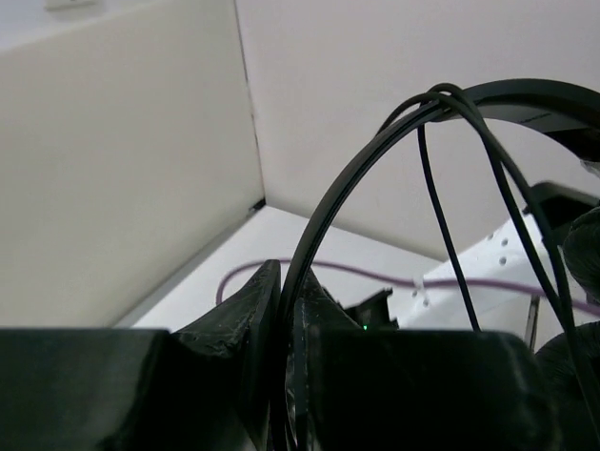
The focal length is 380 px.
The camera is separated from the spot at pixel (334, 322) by 86 millimetres.
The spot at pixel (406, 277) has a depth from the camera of 841 millimetres.
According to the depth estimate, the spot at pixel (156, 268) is 846 millimetres from the camera.
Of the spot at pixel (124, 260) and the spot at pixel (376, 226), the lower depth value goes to the spot at pixel (124, 260).
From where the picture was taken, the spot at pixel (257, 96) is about 912 millimetres away.
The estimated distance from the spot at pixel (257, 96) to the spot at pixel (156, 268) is 470 millimetres.
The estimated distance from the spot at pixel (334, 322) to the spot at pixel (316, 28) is 765 millimetres.
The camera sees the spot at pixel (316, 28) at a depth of 732 millimetres.
